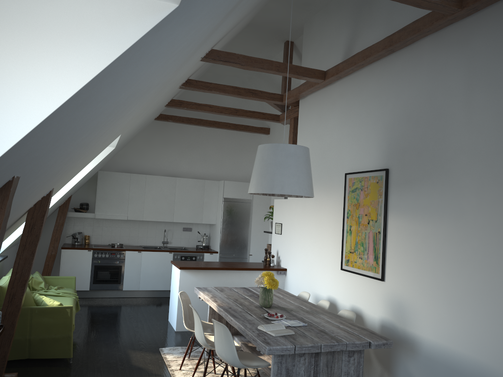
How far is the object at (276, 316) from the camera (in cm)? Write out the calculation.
Endpoints: (264, 316), (285, 316)
Actual span ~ 19.5 cm
Apparent span = 285 - 264 = 21 px
Focal length ~ 440 px
Depth = focal length * actual span / apparent span = 440 * 19.5 / 21 = 408.6 cm
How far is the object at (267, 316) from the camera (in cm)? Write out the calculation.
Endpoints: (263, 315), (280, 317)
Actual span ~ 15.6 cm
Apparent span = sqrt((280 - 263)**2 + (317 - 315)**2) = 17 px
Depth = focal length * actual span / apparent span = 440 * 15.6 / 17 = 403.8 cm
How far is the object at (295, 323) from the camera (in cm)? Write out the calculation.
Endpoints: (281, 322), (306, 323)
Actual span ~ 22.7 cm
Apparent span = sqrt((306 - 281)**2 + (323 - 322)**2) = 25 px
Depth = focal length * actual span / apparent span = 440 * 22.7 / 25 = 399.5 cm
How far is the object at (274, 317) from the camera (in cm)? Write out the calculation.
Endpoints: (263, 315), (285, 315)
Actual span ~ 20.4 cm
Apparent span = 285 - 263 = 22 px
Depth = focal length * actual span / apparent span = 440 * 20.4 / 22 = 408.0 cm
